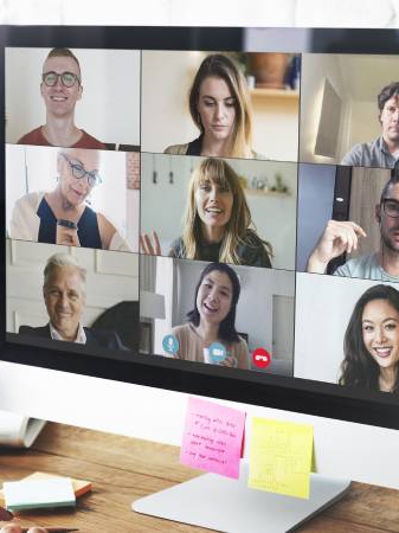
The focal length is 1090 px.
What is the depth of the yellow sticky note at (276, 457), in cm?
119.8
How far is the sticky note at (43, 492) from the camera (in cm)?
130.2
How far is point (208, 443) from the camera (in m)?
1.237
